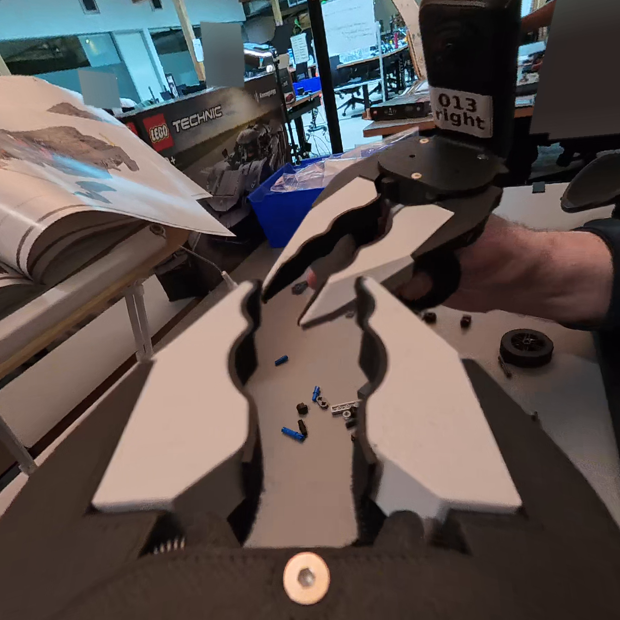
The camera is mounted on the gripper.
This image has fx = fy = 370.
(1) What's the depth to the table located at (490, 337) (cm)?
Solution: 38.2 cm
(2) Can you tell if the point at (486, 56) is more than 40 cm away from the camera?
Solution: no
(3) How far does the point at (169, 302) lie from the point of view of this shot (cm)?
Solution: 60.4 cm
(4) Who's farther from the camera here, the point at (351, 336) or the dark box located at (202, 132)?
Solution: the dark box located at (202, 132)
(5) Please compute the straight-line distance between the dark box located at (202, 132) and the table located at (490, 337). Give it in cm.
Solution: 49.3 cm
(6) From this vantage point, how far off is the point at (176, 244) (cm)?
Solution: 36.2 cm
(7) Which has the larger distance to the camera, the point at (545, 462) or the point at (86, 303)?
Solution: the point at (86, 303)
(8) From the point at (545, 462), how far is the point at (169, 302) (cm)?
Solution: 60.2 cm
